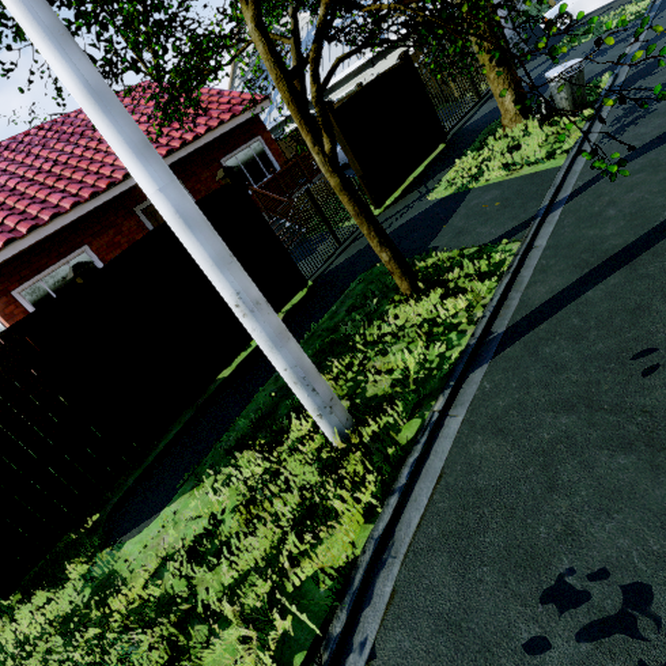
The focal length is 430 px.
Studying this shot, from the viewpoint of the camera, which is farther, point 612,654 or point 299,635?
point 299,635

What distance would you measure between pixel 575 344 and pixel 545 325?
17.4 inches

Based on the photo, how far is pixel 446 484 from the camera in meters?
3.45

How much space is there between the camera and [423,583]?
2.94 m

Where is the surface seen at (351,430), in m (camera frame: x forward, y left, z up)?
(4.22, -0.17, -0.91)

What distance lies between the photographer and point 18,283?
9.85 meters

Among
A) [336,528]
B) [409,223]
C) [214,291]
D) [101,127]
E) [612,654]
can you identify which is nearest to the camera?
[612,654]

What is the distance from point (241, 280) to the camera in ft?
11.5

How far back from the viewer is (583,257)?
4.75 meters

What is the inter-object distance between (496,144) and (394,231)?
3.26m

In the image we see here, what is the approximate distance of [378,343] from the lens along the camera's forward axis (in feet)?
18.1

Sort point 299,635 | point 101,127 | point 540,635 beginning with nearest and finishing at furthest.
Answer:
point 540,635 < point 101,127 < point 299,635

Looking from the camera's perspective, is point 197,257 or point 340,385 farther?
point 340,385

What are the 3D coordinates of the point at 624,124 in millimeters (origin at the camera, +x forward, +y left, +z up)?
(6979, -4753, 3424)

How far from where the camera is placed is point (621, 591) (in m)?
2.34

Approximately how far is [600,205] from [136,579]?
6.72 m

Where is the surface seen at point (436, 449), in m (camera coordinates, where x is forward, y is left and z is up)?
(3.77, -0.88, -0.97)

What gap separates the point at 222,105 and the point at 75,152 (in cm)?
470

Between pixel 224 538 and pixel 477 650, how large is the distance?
250 cm

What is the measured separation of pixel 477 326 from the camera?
4721 millimetres

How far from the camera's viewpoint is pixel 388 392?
4.53 metres

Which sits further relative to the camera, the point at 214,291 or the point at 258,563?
the point at 214,291

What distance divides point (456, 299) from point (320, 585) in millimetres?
3491
